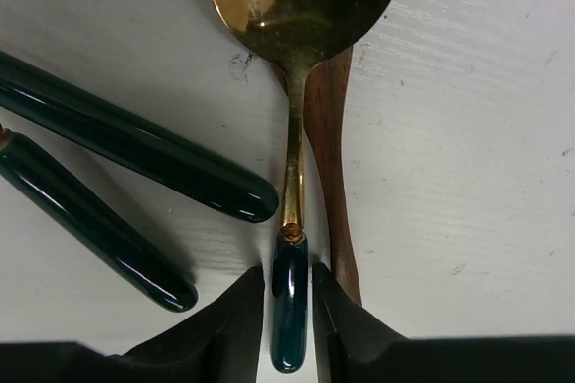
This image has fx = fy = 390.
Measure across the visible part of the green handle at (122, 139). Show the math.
Actual span ≈ 1.3 cm
Edges: (112, 160), (134, 115)
Span in pixels = sqrt((134 - 112)^2 + (160 - 115)^2) = 50 px
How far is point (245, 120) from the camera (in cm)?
10.8
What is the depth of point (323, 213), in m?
0.131
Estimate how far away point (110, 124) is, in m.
0.097
